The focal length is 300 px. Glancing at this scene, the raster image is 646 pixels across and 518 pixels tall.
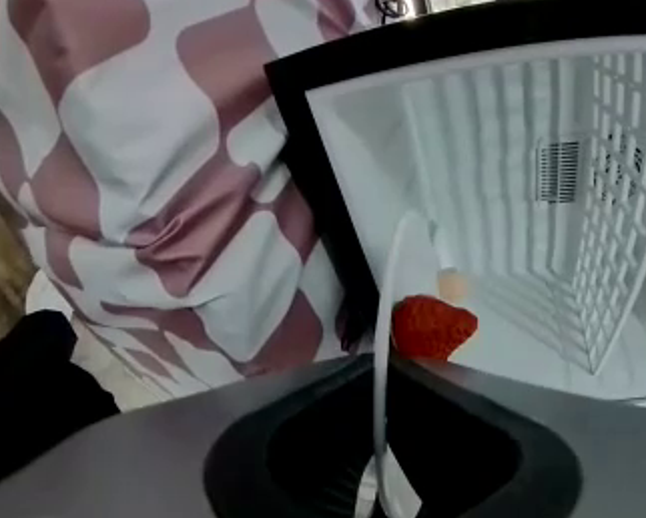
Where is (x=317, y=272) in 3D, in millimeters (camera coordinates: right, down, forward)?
(-4, 11, 249)

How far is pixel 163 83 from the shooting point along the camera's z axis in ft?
0.430

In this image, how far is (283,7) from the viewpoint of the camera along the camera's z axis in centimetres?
19.7

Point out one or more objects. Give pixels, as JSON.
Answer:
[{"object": "wire shelf", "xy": [624, 203]}]

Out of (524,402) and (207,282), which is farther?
(207,282)

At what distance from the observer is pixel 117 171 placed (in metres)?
0.124

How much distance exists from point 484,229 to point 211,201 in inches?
14.59

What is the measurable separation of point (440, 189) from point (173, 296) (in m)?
0.341

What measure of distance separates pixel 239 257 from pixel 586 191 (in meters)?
0.368

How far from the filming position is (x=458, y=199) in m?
0.376

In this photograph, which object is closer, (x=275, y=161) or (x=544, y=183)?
(x=275, y=161)

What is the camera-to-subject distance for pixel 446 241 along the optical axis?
0.432 meters

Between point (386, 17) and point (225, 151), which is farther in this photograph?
point (386, 17)

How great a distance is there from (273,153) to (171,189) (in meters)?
0.070

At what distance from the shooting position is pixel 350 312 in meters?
0.286

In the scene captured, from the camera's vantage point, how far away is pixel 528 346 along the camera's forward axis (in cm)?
33.5

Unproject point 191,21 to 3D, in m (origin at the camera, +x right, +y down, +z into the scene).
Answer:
(-0.079, -0.127, 0.136)

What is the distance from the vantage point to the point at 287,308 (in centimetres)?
21.8
